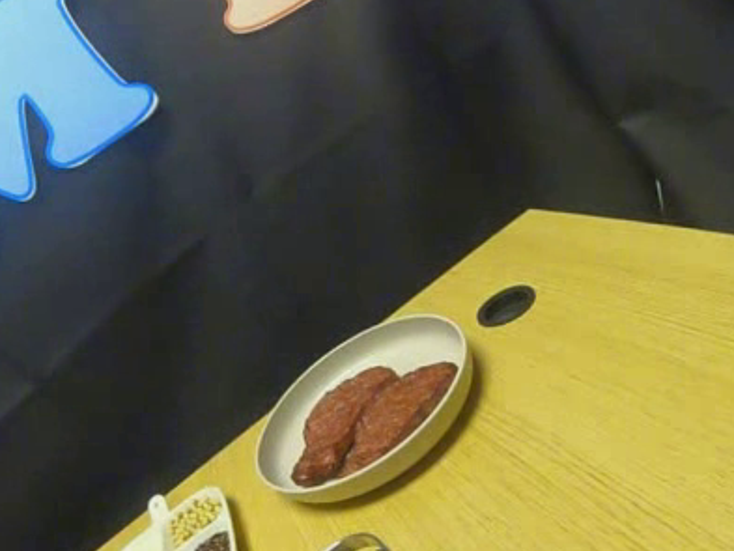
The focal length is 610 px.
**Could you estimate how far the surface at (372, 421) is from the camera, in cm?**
Looks like 41.5 centimetres.

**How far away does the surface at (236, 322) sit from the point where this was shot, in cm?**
It's roughly 71.2 centimetres from the lens.

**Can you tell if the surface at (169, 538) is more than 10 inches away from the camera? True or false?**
True

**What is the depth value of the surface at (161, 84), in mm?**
Its depth is about 686 millimetres.

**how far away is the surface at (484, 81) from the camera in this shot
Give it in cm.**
Depth: 78.6 centimetres.

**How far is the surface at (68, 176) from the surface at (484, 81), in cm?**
Just about 54.2 centimetres.

